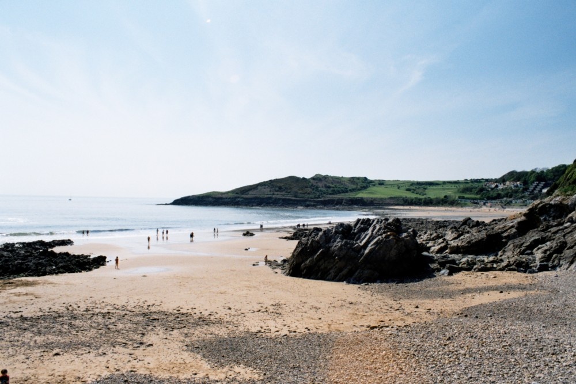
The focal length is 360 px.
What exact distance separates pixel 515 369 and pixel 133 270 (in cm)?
2536

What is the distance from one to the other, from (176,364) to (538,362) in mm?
10054

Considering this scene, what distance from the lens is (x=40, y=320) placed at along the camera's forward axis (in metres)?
15.0

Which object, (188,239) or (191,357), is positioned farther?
(188,239)

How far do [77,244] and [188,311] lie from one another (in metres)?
33.0

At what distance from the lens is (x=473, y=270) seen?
22.6 metres

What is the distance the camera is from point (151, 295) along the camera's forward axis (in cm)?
1939

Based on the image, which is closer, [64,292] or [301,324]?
[301,324]

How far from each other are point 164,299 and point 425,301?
13011 mm

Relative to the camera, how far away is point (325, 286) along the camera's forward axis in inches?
840

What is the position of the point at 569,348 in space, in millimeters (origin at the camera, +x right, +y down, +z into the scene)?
(7819, 4329, 9906)

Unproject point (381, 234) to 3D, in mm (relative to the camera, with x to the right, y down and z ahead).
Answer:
(6368, 2878, 24453)

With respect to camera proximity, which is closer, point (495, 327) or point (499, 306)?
point (495, 327)

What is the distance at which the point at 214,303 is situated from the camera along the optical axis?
1773cm

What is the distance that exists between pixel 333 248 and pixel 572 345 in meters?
15.2

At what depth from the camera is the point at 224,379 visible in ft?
32.0

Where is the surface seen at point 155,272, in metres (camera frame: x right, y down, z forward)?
(-9.83, 5.97, 26.44)

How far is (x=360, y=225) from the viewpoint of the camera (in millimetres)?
27797

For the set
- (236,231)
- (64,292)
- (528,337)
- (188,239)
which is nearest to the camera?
(528,337)

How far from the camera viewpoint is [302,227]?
2527 inches

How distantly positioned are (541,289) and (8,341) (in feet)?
72.9

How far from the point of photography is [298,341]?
12258 millimetres

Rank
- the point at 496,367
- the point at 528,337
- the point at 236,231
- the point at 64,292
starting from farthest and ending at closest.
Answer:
the point at 236,231 > the point at 64,292 > the point at 528,337 > the point at 496,367
